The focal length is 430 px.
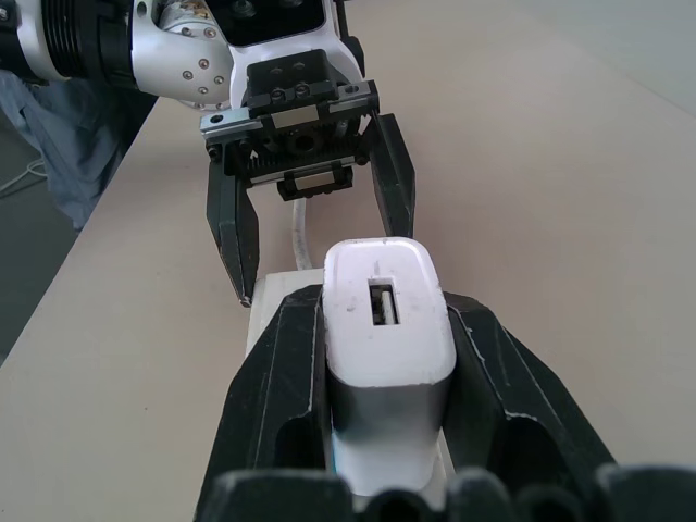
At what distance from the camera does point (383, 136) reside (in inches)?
7.05

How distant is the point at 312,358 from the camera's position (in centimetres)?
6.7

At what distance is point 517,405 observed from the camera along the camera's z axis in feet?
0.198

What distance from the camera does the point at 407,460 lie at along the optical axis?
8.7 centimetres

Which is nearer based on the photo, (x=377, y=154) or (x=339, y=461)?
(x=339, y=461)

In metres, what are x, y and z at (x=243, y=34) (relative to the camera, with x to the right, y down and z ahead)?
(-0.039, -0.088, 0.165)

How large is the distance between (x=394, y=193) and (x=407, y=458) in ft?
0.339

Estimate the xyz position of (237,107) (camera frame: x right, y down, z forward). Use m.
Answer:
(-0.047, -0.070, 0.193)

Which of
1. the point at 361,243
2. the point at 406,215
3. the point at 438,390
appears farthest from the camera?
the point at 406,215

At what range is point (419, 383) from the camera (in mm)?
68

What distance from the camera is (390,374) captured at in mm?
69

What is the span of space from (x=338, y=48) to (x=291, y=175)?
0.058 metres

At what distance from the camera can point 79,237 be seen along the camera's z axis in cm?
24.5

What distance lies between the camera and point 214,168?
7.21 inches

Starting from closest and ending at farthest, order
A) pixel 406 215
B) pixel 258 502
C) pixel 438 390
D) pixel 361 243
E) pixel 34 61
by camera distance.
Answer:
1. pixel 258 502
2. pixel 438 390
3. pixel 361 243
4. pixel 406 215
5. pixel 34 61

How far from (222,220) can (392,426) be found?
0.379ft

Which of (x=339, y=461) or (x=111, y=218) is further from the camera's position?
(x=111, y=218)

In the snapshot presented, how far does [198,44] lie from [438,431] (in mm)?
237

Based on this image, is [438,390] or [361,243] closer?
[438,390]

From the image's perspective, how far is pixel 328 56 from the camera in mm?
181

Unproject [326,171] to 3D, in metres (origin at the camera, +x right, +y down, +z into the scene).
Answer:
(-0.007, -0.042, 0.200)

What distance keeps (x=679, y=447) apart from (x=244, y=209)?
0.577 feet

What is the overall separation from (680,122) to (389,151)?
9.42 inches
